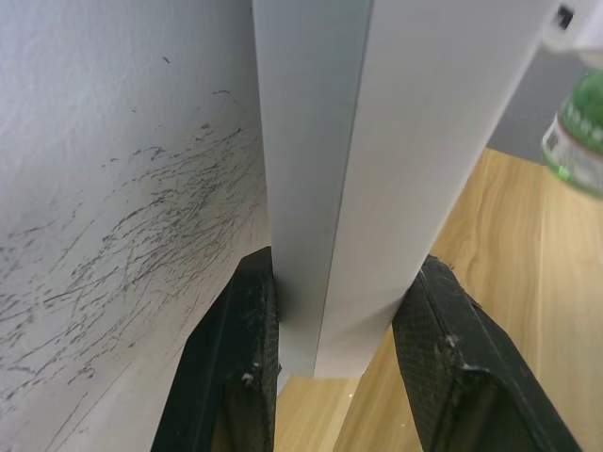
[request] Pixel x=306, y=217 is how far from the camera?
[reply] ~6.0 centimeters
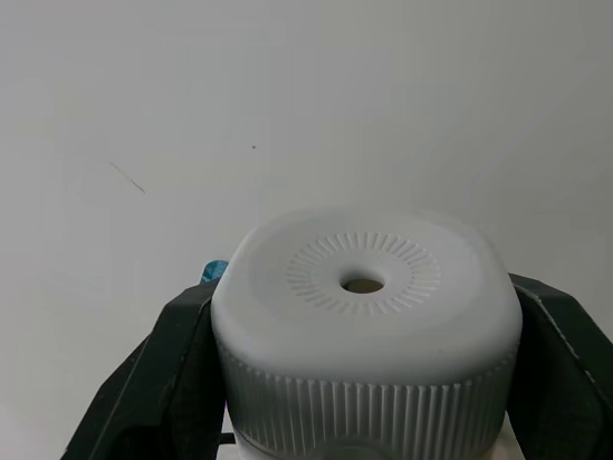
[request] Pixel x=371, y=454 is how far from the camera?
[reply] ~6.9 centimeters
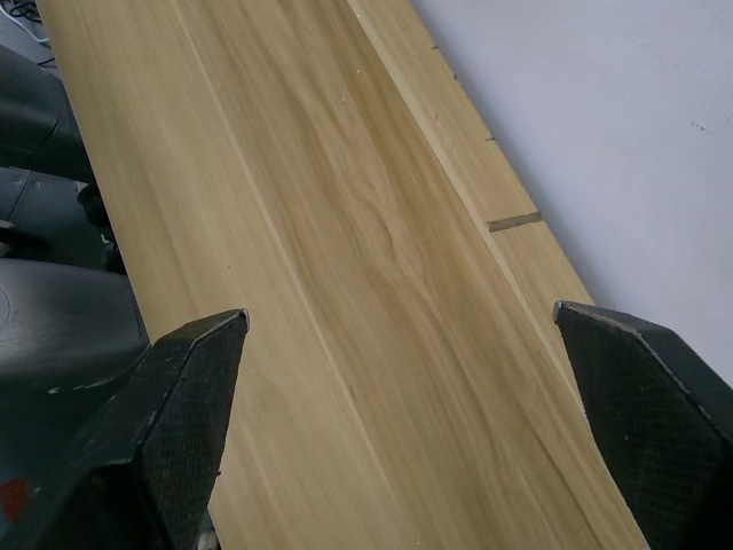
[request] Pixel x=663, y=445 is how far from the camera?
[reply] ~6.8 centimeters
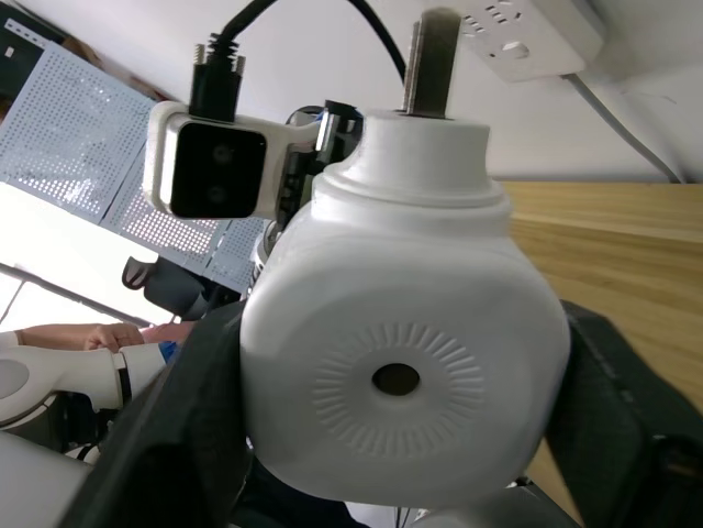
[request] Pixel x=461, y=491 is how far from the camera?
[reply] ~8.3 centimeters
